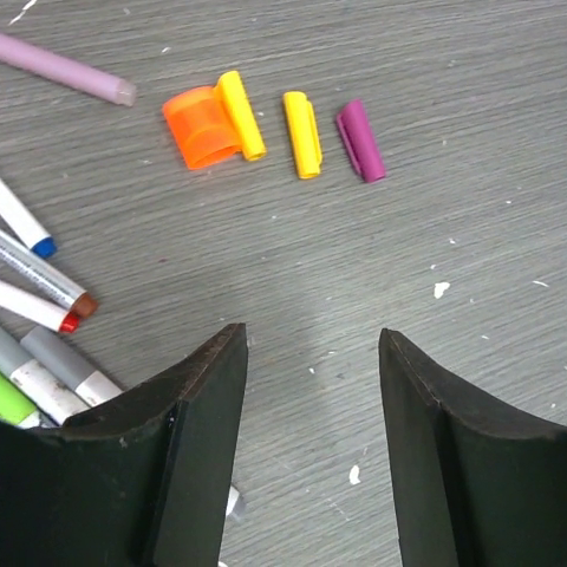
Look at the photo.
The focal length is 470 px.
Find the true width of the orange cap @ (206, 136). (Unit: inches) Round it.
1 inch
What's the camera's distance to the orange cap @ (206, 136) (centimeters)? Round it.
21 centimeters
